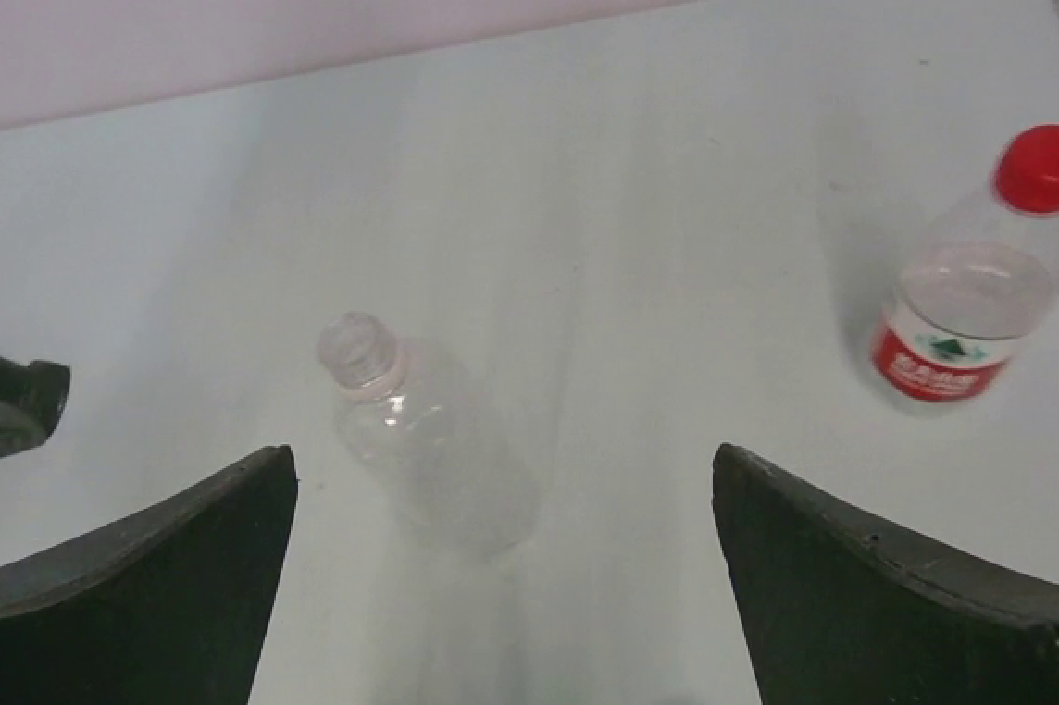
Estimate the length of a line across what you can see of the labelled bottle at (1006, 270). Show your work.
True span ≈ 6.0 cm
Edge pixels: (934, 222), (1054, 302)
Span in pixels = √((1054 − 934)² + (302 − 222)²) = 144 px
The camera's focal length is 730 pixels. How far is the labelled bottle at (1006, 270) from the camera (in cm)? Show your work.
Depth = focal length × true span / span in pixels = 730 × 6.0 / 144 = 30.4 cm
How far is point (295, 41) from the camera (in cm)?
71.2
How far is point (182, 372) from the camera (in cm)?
56.6
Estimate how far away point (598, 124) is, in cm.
58.5
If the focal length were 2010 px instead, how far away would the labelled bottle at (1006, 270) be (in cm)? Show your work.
Depth = focal length × true span / span in pixels = 2010 × 6.0 / 144 = 83.8 cm
